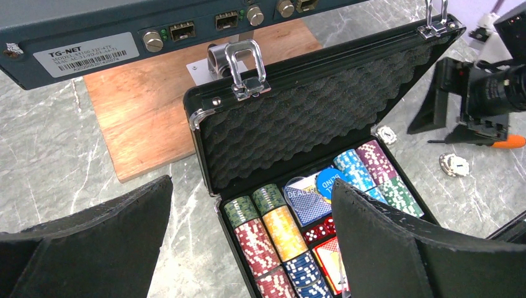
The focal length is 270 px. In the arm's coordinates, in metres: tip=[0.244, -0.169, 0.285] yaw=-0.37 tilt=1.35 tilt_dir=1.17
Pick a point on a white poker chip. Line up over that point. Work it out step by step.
White poker chip: pixel (386, 133)
Going straight down, the gripper lands at: (233, 241)
Error right in the picture ≈ 0.274 m
Error up in the picture ≈ 0.203 m
Picture right, in the arm's axes = (cos(yaw), sin(yaw)) = (cos(-0.37), sin(-0.37)) = (0.932, -0.362)
Picture up, in the arm's axes = (-sin(yaw), cos(yaw)) = (0.362, 0.932)
Move = error right × picture right + error up × picture up = 0.274 × (0.932, -0.362) + 0.203 × (0.362, 0.932) = (0.329, 0.090) m
Goal = tip + move = (0.244, -0.169) + (0.329, 0.090) = (0.573, -0.079) m
Length of the move = √(0.329² + 0.090²) = 0.341 m
Lined up already (within 0.02 m)? 0.341 ≥ 0.02, so no
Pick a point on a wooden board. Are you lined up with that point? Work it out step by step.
Wooden board: pixel (136, 90)
Going straight down, the gripper lands at: (233, 241)
Error right in the picture ≈ -0.182 m
Error up in the picture ≈ 0.246 m
Picture right, in the arm's axes = (cos(yaw), sin(yaw)) = (cos(-0.37), sin(-0.37)) = (0.932, -0.362)
Picture up, in the arm's axes = (-sin(yaw), cos(yaw)) = (0.362, 0.932)
Move = error right × picture right + error up × picture up = -0.182 × (0.932, -0.362) + 0.246 × (0.362, 0.932) = (-0.081, 0.295) m
Goal = tip + move = (0.244, -0.169) + (-0.081, 0.295) = (0.163, 0.126) m
Length of the move = √((-0.081)² + 0.295²) = 0.306 m
Lined up (within 0.02 m)? 0.306 ≥ 0.02, so no
